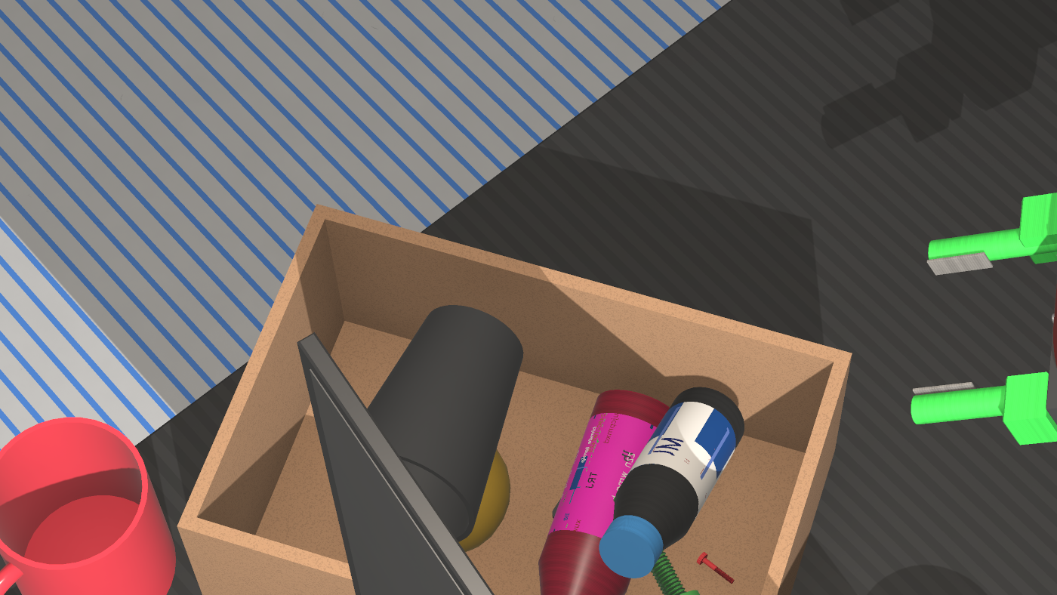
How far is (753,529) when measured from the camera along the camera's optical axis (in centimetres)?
142.5

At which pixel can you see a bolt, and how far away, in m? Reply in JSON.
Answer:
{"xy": [713, 567], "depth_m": 1.410}

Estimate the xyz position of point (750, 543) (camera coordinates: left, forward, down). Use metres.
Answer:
(-0.122, 1.422, 0.136)

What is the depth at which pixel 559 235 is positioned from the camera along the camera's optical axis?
1.522m

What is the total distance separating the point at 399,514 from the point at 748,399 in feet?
1.501

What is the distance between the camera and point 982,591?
1.407 metres

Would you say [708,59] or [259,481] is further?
[708,59]

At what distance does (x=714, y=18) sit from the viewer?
1594mm

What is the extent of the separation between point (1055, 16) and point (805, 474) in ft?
1.387

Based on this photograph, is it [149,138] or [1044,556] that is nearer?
[1044,556]

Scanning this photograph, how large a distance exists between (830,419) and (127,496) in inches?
15.70

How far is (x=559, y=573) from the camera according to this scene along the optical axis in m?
1.366

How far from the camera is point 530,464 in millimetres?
1448

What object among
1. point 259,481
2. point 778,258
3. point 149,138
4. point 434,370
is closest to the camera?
point 434,370

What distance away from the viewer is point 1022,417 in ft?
3.812

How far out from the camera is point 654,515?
1.310 meters

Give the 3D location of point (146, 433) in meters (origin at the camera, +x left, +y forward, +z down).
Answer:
(0.363, 2.442, 0.129)

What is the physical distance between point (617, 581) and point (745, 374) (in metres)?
0.131
